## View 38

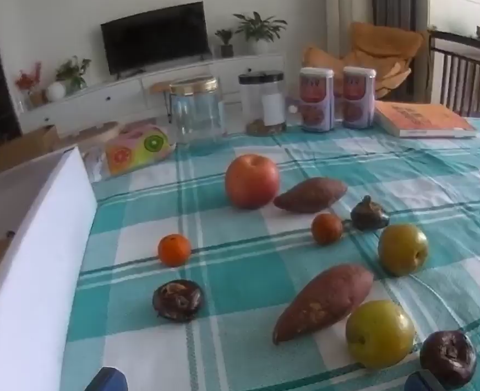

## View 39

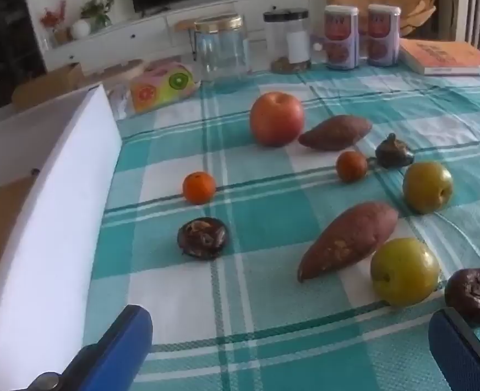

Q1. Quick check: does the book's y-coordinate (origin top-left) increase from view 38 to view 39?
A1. no

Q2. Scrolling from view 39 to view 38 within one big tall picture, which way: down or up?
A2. up

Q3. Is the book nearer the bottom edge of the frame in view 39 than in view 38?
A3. no

